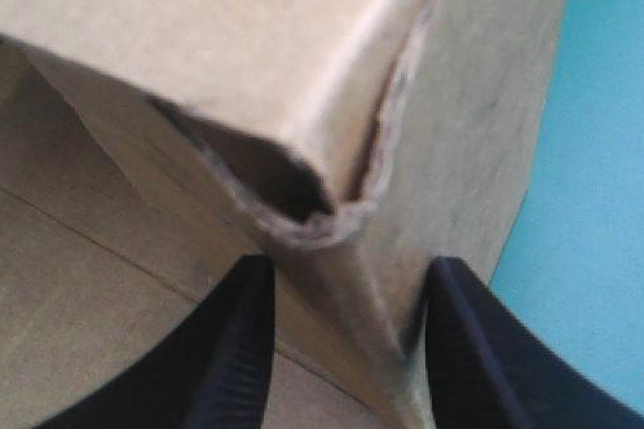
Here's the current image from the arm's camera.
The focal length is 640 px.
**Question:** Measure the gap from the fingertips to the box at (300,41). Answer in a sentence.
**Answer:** I estimate 2.9 in.

